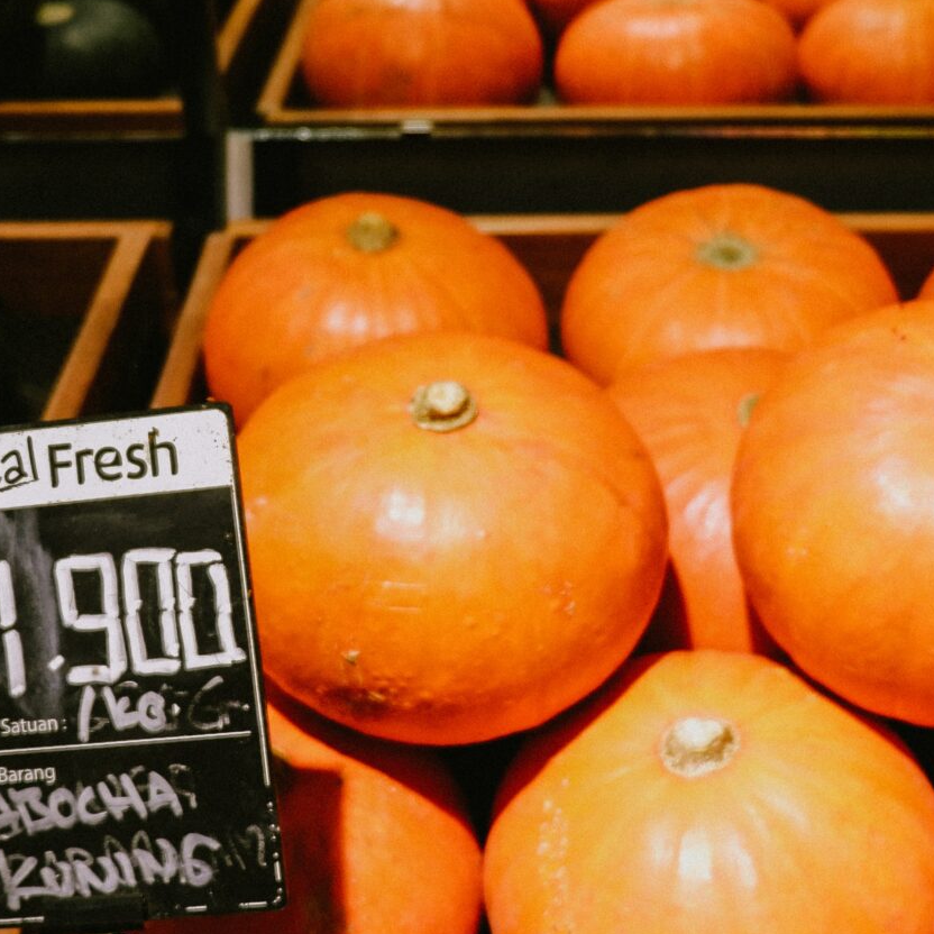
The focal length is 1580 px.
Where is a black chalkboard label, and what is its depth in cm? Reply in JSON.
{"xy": [83, 670], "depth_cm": 44.0}
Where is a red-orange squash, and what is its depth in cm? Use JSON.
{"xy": [716, 868], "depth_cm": 49.4}
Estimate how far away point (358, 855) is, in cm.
51.9
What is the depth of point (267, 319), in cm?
71.3
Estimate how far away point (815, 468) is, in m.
0.534
